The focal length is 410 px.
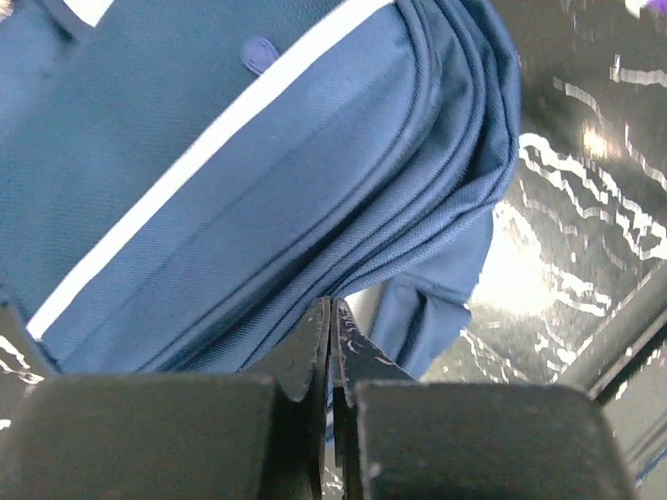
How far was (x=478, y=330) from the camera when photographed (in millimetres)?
311

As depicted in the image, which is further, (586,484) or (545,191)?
(545,191)

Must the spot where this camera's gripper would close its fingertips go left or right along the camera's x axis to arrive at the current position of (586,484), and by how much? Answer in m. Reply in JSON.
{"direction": "right", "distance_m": 0.020}

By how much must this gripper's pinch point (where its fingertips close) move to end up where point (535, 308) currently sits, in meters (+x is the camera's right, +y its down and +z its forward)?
(0.154, 0.023, 0.158)

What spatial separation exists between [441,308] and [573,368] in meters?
0.139

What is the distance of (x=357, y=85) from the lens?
20.3 centimetres

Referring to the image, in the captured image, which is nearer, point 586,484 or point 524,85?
point 586,484

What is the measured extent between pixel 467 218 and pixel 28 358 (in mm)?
356

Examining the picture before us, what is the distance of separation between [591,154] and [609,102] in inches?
1.47

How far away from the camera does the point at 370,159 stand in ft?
0.674

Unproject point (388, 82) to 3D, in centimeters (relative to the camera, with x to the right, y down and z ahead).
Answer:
(2.7, -8.6, 20.4)

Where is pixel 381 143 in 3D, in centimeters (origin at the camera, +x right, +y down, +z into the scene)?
(2.4, -5.6, 20.5)

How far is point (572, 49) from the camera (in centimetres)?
28.2

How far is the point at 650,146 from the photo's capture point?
288 millimetres

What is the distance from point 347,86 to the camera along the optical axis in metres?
0.203

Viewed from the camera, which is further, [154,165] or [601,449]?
[154,165]

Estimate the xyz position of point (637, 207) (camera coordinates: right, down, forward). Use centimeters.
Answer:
(22.2, -3.4, 29.5)

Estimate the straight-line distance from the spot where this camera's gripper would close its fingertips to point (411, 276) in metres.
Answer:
0.115

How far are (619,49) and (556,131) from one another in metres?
0.068

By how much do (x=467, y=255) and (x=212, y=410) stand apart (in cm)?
24.8

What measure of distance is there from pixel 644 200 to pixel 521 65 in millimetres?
134

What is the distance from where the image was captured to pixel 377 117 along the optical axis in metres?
0.205

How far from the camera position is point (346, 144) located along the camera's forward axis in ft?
0.677

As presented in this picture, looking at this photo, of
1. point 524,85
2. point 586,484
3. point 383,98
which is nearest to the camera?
point 586,484

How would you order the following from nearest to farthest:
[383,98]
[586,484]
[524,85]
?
1. [586,484]
2. [383,98]
3. [524,85]

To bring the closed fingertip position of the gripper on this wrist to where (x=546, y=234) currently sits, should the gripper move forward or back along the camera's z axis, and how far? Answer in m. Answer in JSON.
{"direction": "forward", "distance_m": 0.150}

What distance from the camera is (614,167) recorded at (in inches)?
11.47
